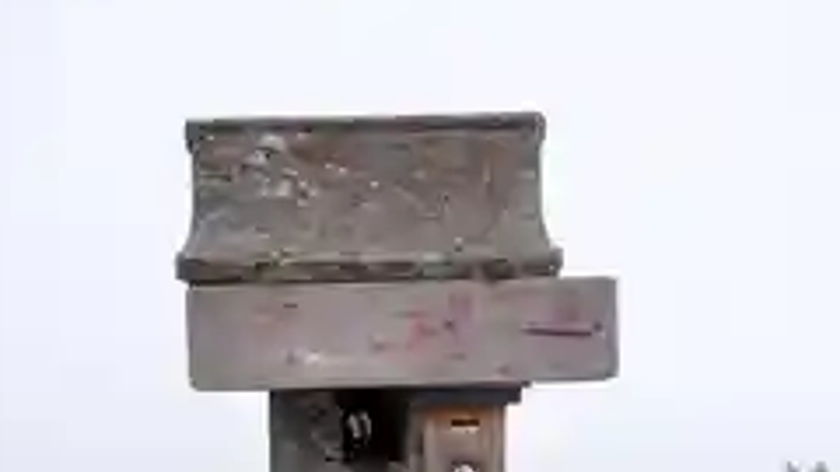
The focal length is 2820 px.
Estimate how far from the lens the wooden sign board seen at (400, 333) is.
357.2 cm
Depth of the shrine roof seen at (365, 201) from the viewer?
363.1 cm
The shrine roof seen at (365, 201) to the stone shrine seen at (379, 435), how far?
40.8 cm
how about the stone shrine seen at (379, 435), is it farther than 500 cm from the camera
no
